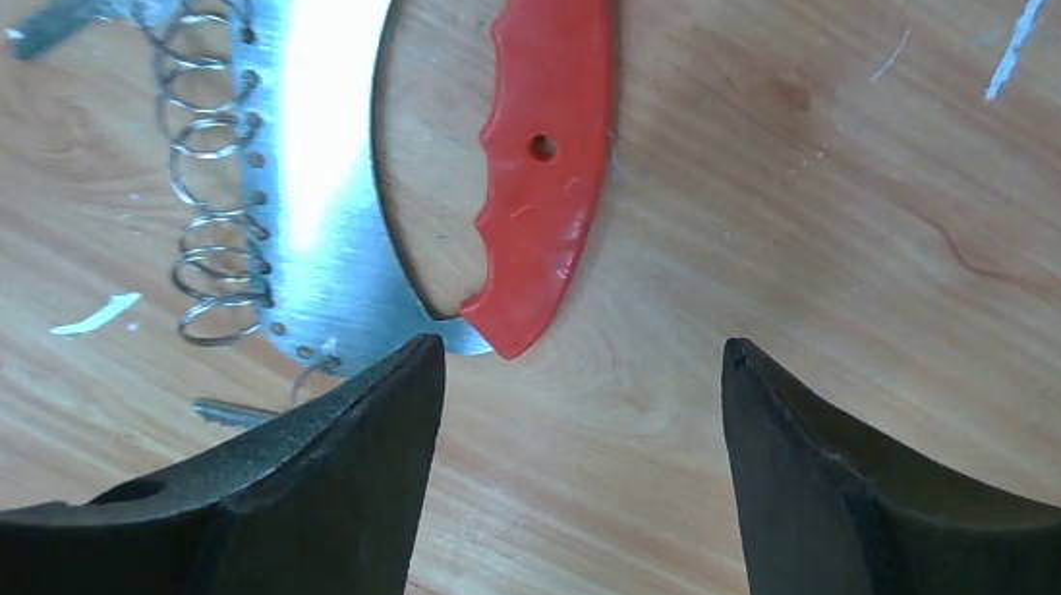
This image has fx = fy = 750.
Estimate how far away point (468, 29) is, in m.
0.170
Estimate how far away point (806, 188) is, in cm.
17.6
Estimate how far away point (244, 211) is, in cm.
19.3
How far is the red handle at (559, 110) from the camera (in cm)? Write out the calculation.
Real span ≈ 2.6 cm
Edge pixels: (493, 107), (608, 113)
Span in pixels = √((608 - 493)² + (113 - 107)²) = 115 px
Distance = focal length × real span / span in pixels = 750 × 2.6 / 115 = 17.0 cm
